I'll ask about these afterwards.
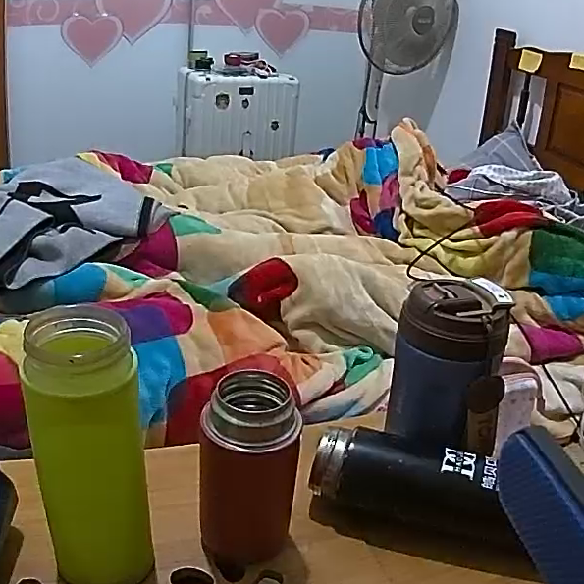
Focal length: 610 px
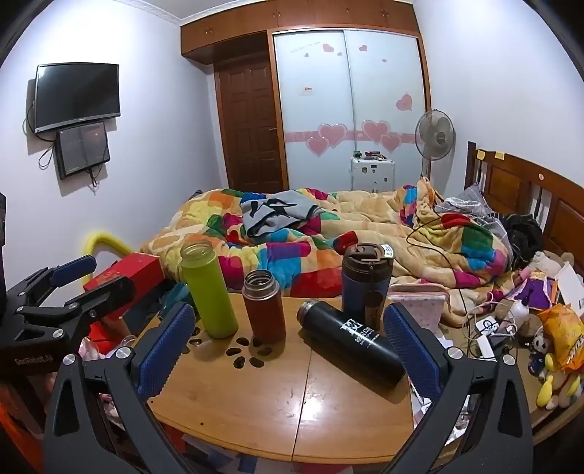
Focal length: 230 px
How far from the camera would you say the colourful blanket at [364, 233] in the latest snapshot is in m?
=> 0.727 m
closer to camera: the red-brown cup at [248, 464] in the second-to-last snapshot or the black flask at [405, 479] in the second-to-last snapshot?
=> the red-brown cup
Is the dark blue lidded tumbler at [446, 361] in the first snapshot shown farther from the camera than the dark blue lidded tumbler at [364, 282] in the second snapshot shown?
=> yep
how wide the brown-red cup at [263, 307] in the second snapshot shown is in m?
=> 0.058 m
